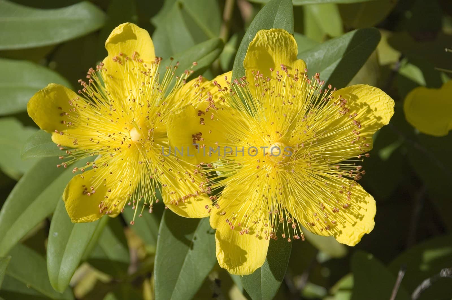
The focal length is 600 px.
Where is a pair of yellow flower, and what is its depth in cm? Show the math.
Location: (236, 134)
Edges: (30, 115), (361, 166)
Apparent size = sqrt((361 - 30)^2 + (166 - 115)^2) = 335 px
Actual size ≈ 10.4 cm
Distance = focal length * actual size / apparent size = 600 * 10.4 / 335 = 18.6 cm
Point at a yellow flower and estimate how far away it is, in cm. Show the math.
Location: (284, 153)
Edges: (252, 272), (291, 36)
Apparent size = sqrt((291 - 252)^2 + (272 - 36)^2) = 239 px
Actual size ≈ 7.4 cm
Distance = focal length * actual size / apparent size = 600 * 7.4 / 239 = 18.6 cm
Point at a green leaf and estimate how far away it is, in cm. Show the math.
Location: (67, 246)
Edges: (56, 289), (63, 202)
Apparent size = sqrt((63 - 56)^2 + (289 - 202)^2) = 87 px
Actual size ≈ 2.9 cm
Distance = focal length * actual size / apparent size = 600 * 2.9 / 87 = 20.0 cm
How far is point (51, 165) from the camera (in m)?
0.212
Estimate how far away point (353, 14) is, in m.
0.238
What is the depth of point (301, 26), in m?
0.253
